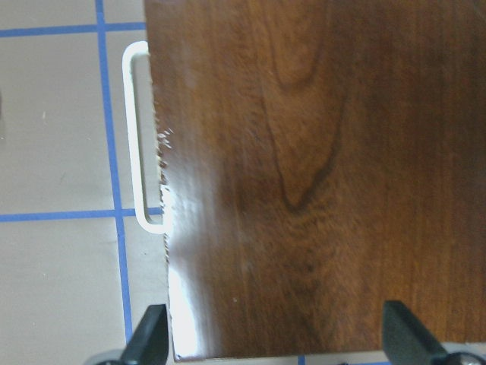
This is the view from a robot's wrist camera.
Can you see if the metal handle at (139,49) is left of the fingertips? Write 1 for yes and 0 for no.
1
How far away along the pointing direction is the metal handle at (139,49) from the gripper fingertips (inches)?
6.3
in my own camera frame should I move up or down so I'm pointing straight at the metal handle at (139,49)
up
